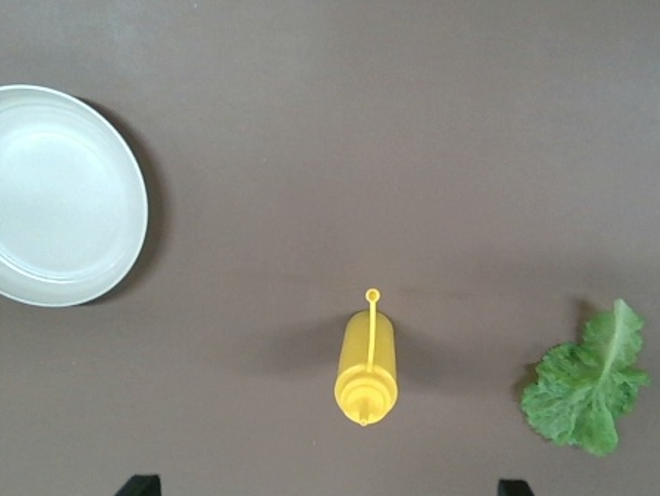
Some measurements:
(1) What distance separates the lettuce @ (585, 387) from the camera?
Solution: roughly 534 mm
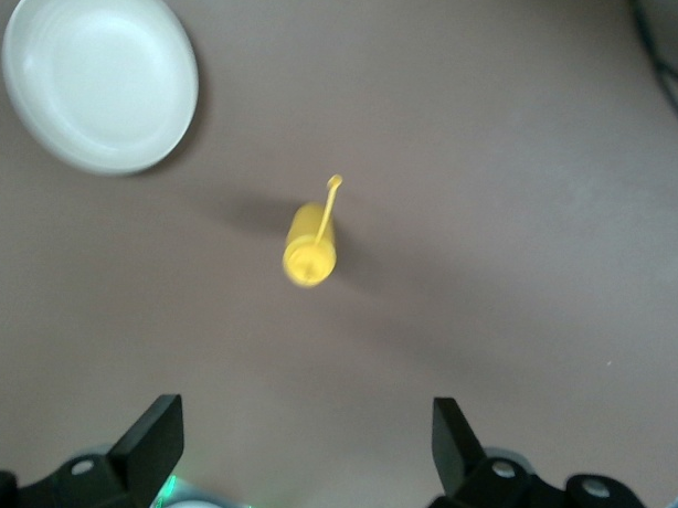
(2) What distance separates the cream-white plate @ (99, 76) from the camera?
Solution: roughly 478 mm
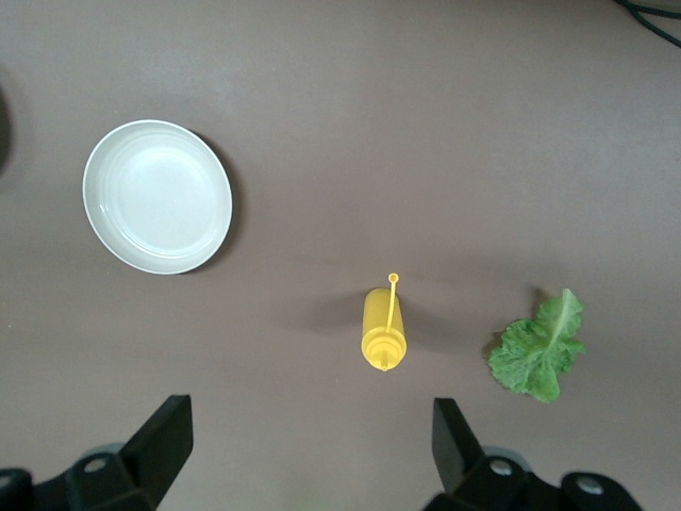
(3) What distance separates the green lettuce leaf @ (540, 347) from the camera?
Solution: roughly 549 mm
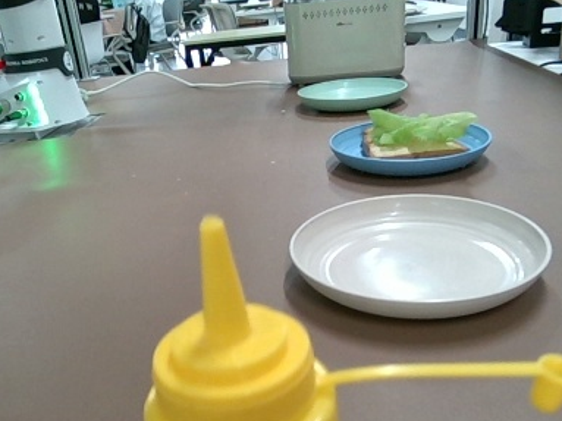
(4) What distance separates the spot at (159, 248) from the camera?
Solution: roughly 548 mm
